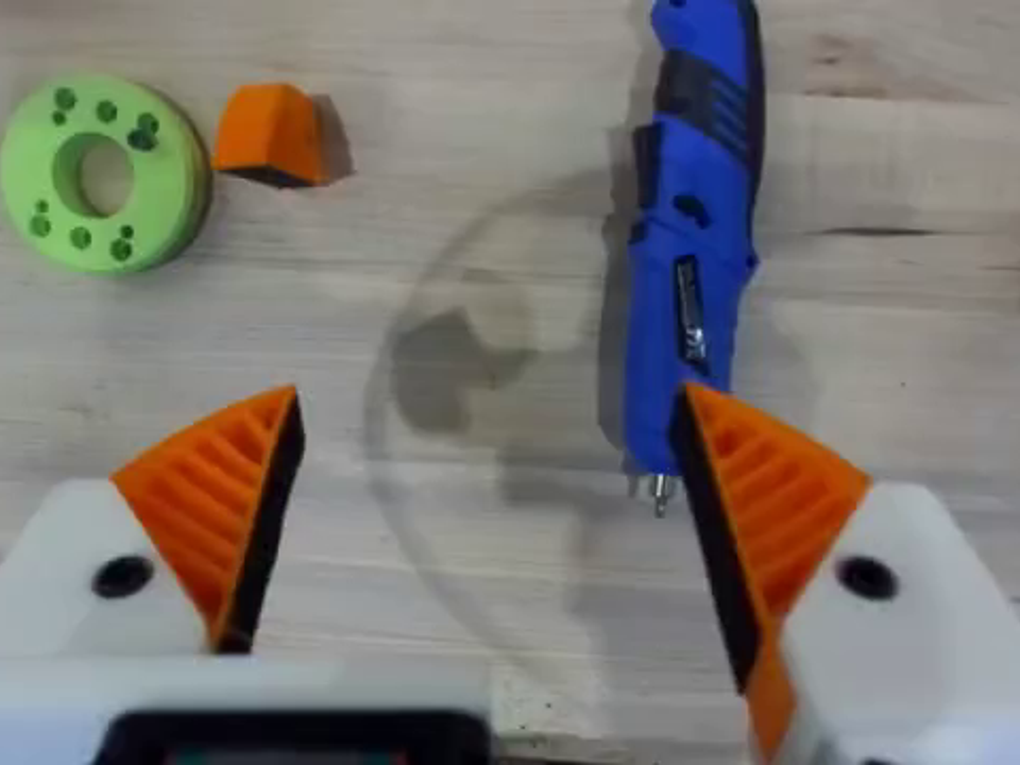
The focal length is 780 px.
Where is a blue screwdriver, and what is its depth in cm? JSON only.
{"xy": [700, 147], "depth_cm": 31.8}
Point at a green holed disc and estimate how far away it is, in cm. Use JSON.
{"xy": [86, 109], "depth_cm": 34.3}
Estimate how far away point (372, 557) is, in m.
0.389
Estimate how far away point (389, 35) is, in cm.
35.2
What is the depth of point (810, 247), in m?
0.358
